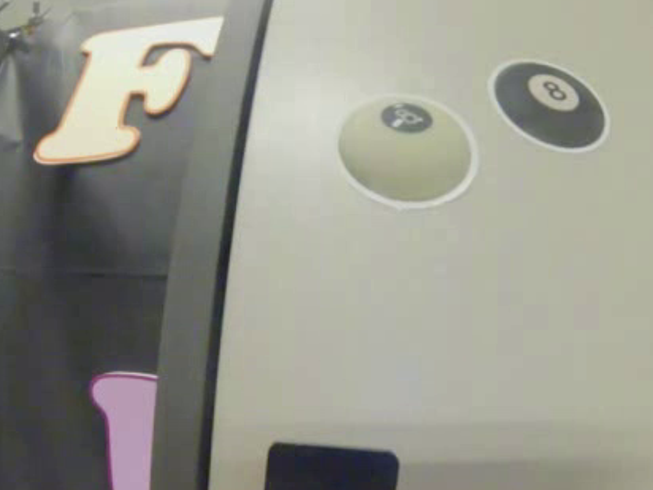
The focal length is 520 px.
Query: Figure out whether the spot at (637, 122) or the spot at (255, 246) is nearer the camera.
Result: spot at (255, 246)
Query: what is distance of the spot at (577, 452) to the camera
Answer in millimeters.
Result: 137
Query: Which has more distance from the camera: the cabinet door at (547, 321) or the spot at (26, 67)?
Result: spot at (26, 67)
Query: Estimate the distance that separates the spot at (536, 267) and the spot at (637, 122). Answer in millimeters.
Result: 98
